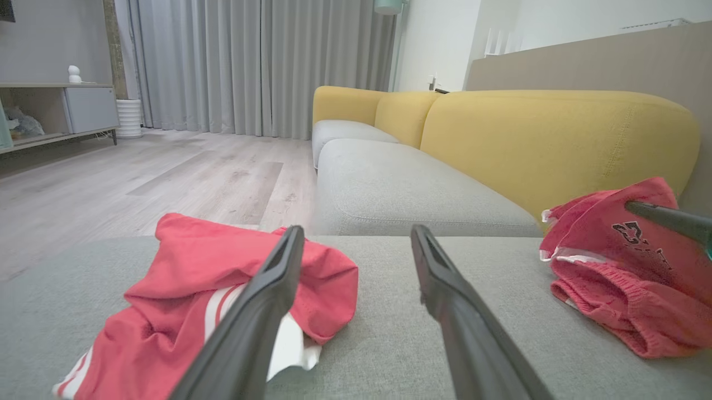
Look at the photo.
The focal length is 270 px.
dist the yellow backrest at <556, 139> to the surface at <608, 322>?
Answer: 65.2 centimetres
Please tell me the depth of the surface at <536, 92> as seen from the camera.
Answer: 92.4 centimetres
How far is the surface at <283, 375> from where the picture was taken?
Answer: 18.9 centimetres
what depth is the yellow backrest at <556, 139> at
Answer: 75.4 centimetres
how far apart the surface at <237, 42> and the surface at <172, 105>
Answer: 105.8 centimetres
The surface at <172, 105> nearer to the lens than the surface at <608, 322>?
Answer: No
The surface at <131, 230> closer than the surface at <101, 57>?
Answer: Yes
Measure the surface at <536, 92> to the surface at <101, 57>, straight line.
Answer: 350.9 centimetres
